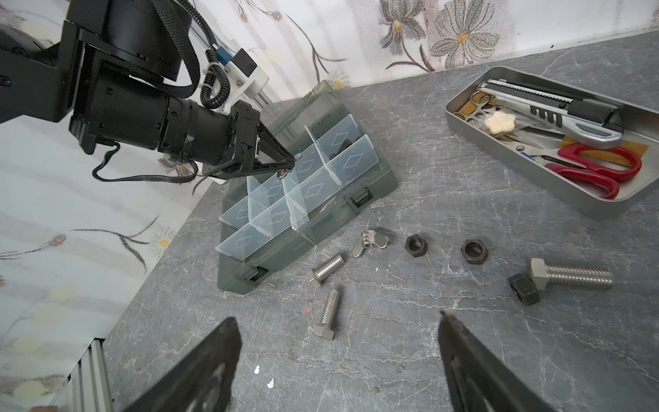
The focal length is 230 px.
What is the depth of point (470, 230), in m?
0.25
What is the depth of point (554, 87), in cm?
25.5
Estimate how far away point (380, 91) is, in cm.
46.0
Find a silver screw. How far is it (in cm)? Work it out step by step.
Position in the image: (316, 275)
Opposite edges: (310, 282), (340, 253)
Apparent span = sqrt((340 - 310)^2 + (282 - 253)^2) = 42 px
True span: about 5.0 cm
Distance = focal length * true span / apparent span = 230 * 5.0 / 42 = 27.4 cm
